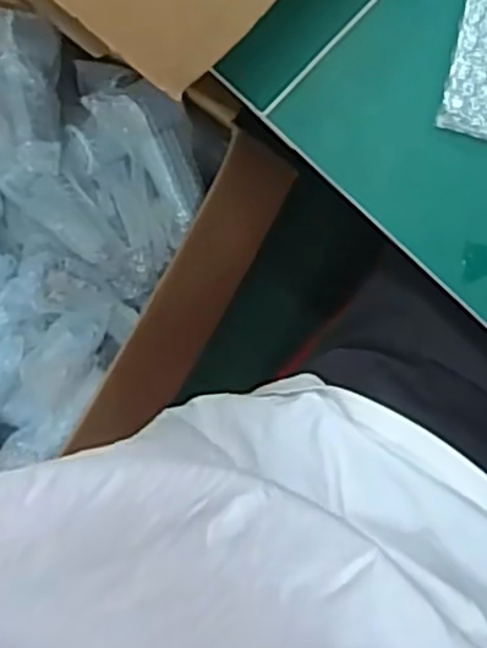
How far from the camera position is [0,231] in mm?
877

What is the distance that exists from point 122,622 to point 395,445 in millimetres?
215

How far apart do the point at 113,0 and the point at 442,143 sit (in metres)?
0.218

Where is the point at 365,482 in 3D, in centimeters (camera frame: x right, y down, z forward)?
(7.8, 9.5, 50.5)

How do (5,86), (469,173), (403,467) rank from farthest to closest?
(5,86)
(403,467)
(469,173)

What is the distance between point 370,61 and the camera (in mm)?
464

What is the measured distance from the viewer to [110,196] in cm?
84.4

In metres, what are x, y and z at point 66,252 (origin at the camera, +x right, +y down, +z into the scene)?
(-0.188, -0.083, 0.855)

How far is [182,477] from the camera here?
381mm

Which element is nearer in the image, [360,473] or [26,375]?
[360,473]

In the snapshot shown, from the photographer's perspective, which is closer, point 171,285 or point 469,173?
point 469,173

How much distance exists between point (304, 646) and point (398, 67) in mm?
325

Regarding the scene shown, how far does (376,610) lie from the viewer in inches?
17.19

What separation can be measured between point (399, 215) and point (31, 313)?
1.635 feet

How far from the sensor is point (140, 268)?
858 mm

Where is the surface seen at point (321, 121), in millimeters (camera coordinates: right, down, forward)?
(49, -128, 468)

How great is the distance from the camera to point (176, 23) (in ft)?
1.234

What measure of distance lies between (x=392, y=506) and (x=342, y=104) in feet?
0.827

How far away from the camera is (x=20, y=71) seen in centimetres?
81.0

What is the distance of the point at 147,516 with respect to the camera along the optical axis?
0.365m

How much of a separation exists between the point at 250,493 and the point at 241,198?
1.646 feet

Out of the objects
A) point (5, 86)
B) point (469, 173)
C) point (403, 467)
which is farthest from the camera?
point (5, 86)

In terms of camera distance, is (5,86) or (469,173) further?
(5,86)
